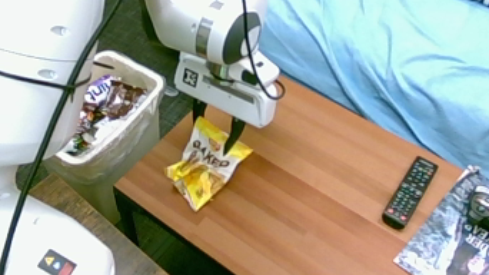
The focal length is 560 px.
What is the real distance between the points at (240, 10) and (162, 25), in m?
0.124
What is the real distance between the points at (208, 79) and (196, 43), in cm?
17.1
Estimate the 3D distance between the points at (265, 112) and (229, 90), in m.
0.079
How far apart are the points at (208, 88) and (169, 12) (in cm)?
21.1
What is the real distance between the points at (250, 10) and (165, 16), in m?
0.134
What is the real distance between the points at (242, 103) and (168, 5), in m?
0.240
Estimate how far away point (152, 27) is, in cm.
87.9
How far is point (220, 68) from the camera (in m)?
0.962
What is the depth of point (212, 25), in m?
0.840
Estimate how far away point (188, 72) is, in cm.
104.1
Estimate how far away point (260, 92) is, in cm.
95.2
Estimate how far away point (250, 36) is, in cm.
86.6
